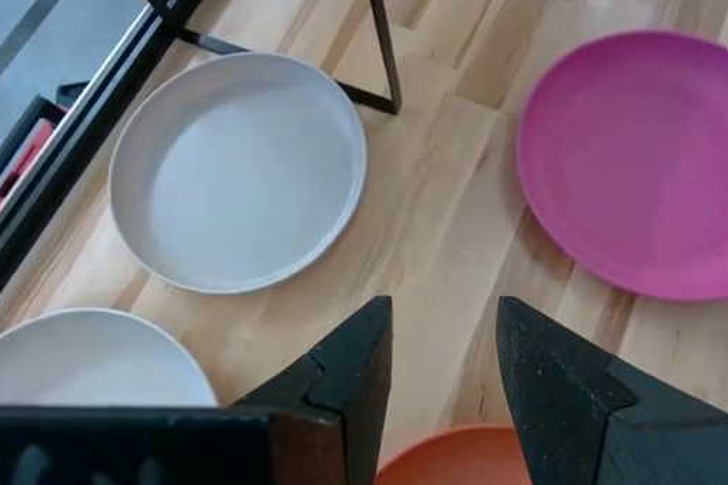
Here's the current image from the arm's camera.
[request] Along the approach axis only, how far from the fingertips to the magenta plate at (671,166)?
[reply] Measured along the approach axis, the fingertips are short of the magenta plate at (671,166) by 22.8 cm.
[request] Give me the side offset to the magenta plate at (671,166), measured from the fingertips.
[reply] Measured left/right from the fingertips, the magenta plate at (671,166) sits 17.5 cm right.
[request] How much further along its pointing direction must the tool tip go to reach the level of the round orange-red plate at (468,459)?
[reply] Only counting the approach direction, the round orange-red plate at (468,459) is forward of the fingertip plane by 11.3 cm.
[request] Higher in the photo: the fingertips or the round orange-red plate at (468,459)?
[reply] The fingertips are higher in the photo.
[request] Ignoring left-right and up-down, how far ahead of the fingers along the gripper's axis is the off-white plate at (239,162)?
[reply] Along the tool axis, the off-white plate at (239,162) sits beyond the tool tip by 25.2 cm.
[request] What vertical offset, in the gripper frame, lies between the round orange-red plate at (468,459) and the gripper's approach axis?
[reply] In the wrist camera image, the vertical offset of the round orange-red plate at (468,459) from the gripper's pointing line is 15.9 cm down.
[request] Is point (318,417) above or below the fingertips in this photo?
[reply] In the photo, point (318,417) is below the fingertips.
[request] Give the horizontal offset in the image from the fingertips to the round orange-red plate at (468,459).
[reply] To be in line with the round orange-red plate at (468,459), the fingertips should slide 2.4 cm right.
